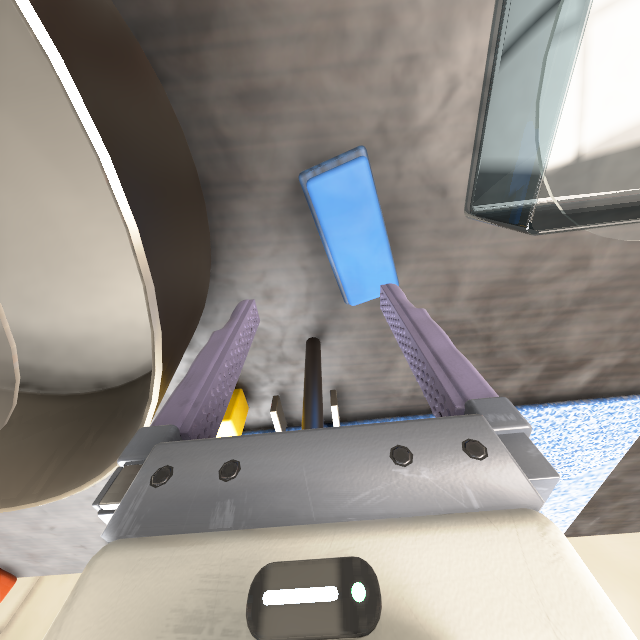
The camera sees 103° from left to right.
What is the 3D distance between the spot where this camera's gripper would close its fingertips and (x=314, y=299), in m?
0.08

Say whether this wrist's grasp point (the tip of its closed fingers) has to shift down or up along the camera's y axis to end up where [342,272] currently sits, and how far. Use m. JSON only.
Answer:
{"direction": "up", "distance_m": 0.025}

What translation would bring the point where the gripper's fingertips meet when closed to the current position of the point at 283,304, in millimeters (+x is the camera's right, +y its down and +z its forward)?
(-35, -4, 84)

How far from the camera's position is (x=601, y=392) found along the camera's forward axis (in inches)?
12.58

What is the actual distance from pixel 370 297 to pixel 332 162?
0.325 feet

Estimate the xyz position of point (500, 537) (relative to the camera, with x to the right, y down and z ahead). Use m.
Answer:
(0.028, 0.034, 0.040)

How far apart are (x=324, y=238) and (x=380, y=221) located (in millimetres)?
44

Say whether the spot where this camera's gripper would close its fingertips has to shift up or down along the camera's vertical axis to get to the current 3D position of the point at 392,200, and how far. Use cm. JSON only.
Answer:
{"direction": "up", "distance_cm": 8.7}

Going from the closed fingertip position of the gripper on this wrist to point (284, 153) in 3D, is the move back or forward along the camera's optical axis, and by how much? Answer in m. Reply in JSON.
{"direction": "forward", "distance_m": 0.023}

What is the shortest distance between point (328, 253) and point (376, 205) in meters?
0.05

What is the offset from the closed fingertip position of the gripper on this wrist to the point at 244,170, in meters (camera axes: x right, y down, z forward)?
(-0.057, -0.104, 0.027)

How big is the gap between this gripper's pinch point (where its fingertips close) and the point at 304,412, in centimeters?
8.2

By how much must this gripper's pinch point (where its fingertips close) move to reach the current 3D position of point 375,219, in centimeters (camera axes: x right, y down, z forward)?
(3.9, -5.8, 0.6)

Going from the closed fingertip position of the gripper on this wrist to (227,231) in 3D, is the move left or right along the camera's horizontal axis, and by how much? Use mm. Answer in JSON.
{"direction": "left", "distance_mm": 78}

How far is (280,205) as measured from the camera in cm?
20.8

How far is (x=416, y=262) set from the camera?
0.23 m

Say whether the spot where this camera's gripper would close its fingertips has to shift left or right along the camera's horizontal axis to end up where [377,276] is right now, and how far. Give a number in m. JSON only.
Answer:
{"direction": "right", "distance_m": 0.045}

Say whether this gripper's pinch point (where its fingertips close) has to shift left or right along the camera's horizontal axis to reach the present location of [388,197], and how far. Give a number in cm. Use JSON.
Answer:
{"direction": "right", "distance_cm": 5.7}

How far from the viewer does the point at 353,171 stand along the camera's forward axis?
16.0cm

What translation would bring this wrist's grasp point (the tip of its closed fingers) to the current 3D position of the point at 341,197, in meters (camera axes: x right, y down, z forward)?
(0.015, -0.069, -0.001)
